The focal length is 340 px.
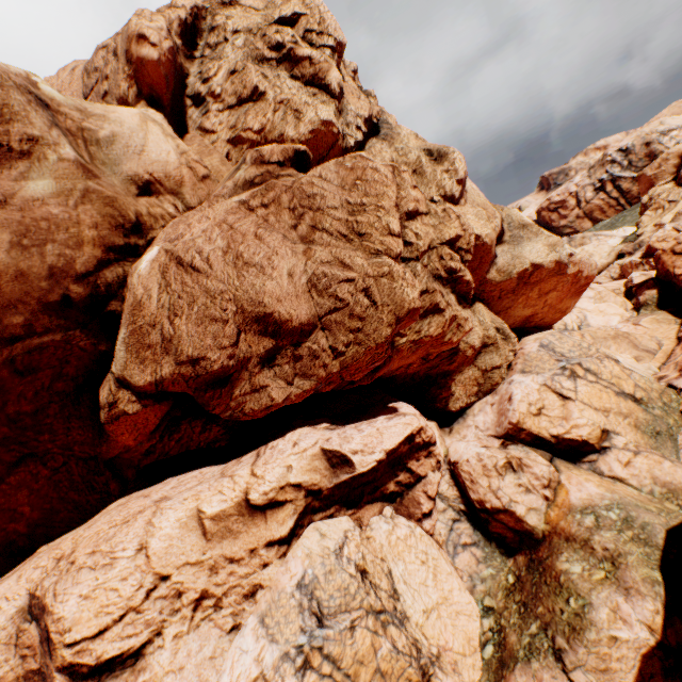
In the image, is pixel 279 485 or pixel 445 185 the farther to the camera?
pixel 445 185

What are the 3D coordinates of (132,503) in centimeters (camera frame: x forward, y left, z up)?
(1124, 687, -536)

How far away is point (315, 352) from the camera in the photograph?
1165 centimetres

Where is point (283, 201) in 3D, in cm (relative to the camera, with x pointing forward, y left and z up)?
(1214, 203, 495)

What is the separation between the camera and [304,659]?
8953mm

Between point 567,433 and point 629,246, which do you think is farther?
point 629,246

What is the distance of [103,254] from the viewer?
10562 mm

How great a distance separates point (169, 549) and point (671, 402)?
67.2 ft

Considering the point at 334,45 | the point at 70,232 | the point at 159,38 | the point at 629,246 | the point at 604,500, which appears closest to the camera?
the point at 70,232

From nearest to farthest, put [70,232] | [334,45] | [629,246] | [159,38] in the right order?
[70,232]
[159,38]
[334,45]
[629,246]

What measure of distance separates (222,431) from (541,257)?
16707 millimetres

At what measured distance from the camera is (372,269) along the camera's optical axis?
11.2m

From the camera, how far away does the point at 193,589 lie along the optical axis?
30.7 ft

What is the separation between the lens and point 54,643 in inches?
303

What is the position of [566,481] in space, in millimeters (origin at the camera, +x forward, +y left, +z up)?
(13203, -8726, -5426)

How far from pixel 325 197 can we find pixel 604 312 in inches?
872

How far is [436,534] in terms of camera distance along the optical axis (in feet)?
48.3

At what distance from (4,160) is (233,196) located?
6.16 metres

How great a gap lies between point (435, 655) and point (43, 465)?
46.5ft

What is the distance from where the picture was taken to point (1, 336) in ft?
27.7

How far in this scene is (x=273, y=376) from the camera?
11.5m

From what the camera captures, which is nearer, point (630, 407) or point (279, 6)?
point (630, 407)

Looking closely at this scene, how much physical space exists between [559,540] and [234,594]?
36.1 feet
